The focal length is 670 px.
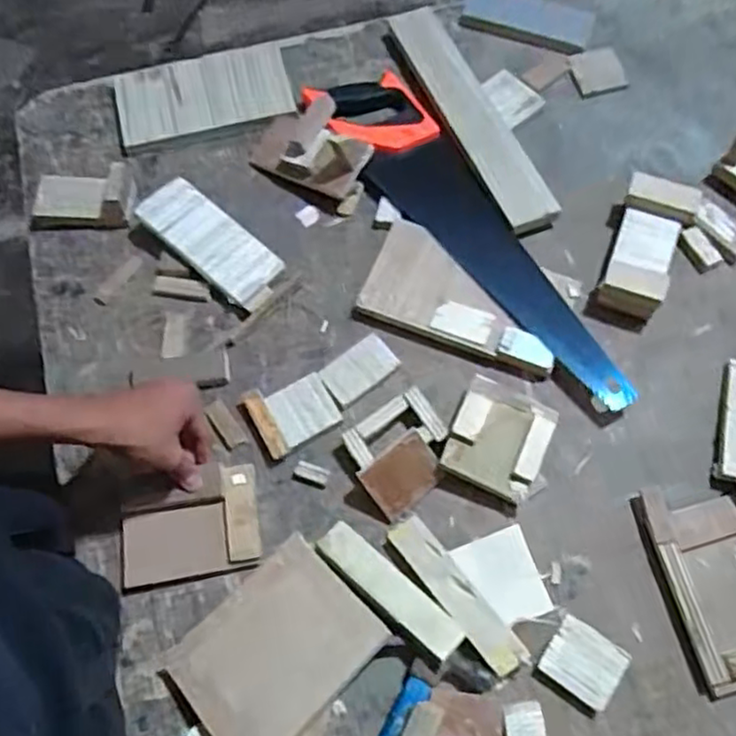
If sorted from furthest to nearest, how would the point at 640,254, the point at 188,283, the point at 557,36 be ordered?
the point at 557,36 → the point at 188,283 → the point at 640,254

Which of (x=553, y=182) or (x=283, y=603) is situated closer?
(x=283, y=603)

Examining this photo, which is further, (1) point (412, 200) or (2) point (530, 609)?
(1) point (412, 200)

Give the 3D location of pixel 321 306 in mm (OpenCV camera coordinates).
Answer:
(-50, -67, 745)

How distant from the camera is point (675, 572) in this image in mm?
599

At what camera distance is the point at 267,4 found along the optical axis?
2266 mm

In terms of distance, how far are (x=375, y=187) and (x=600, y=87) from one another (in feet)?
1.08

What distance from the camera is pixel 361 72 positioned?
2.929 feet

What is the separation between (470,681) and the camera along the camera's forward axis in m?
0.57

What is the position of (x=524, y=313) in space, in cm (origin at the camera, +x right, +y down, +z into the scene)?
(16.9, -5.9, 71.3)

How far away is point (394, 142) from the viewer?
0.81m

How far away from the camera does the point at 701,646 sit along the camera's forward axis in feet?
1.86

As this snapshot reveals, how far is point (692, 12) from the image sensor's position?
0.91m

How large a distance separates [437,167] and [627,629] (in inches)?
21.31

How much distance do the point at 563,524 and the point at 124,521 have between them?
42.4 cm

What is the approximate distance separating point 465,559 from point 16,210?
6.043 ft

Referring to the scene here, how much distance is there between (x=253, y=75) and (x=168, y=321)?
37.1 cm

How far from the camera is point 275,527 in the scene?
2.143ft

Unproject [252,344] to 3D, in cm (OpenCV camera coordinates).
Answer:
(-12.3, -2.4, 73.2)

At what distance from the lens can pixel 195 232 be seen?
76.4 centimetres

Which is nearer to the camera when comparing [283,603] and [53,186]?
[283,603]

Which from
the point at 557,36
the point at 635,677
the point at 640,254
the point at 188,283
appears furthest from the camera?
the point at 557,36

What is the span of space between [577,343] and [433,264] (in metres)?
0.18
